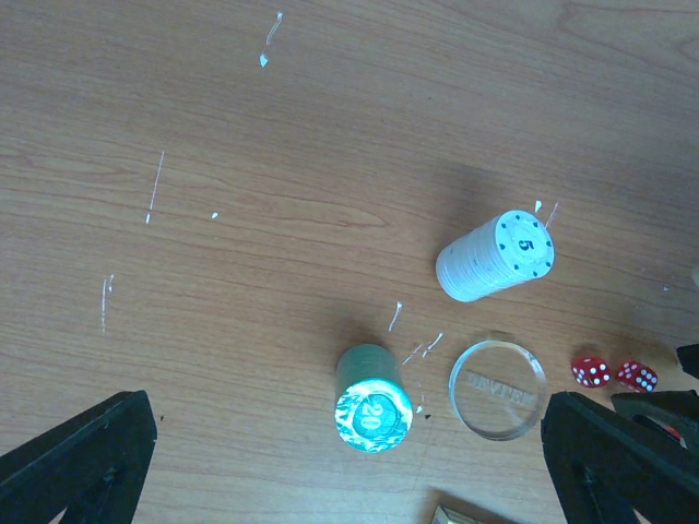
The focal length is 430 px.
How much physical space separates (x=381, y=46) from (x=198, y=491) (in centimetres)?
30.1

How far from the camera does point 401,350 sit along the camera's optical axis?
10.50 inches

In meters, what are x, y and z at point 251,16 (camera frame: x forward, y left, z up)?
(0.277, 0.061, 0.162)

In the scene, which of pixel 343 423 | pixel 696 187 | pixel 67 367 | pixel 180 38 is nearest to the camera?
pixel 343 423

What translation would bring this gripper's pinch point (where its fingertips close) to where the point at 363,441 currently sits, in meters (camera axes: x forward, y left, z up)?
(0.111, -0.008, -0.052)

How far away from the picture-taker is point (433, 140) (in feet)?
0.92

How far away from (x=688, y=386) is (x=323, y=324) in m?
0.25

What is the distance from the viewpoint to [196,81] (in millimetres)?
269

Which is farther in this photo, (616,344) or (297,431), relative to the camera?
(616,344)

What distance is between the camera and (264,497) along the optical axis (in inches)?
9.83

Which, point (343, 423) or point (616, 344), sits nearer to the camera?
point (343, 423)

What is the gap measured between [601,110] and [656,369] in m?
0.18

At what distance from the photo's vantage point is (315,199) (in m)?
0.27

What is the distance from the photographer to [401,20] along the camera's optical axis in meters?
0.29

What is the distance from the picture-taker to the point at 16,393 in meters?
0.24

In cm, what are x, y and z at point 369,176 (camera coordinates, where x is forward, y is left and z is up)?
(27.5, -1.6, 5.7)

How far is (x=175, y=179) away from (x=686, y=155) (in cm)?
35.0

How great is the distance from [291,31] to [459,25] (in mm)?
115

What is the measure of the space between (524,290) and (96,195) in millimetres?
275

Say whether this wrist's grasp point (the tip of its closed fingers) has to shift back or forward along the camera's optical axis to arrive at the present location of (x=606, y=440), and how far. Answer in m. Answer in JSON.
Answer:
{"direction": "back", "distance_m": 0.023}

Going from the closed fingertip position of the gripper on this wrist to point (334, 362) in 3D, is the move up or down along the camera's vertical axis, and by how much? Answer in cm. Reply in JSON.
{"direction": "down", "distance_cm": 2.6}

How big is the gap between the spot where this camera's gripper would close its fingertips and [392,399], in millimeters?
117

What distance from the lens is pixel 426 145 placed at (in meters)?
0.28

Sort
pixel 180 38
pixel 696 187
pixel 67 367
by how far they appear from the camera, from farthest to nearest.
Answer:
pixel 696 187, pixel 180 38, pixel 67 367

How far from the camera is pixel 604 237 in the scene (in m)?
0.29

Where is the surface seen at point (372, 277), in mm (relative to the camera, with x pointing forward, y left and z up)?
(269, -17, -8)

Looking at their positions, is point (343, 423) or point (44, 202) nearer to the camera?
point (343, 423)
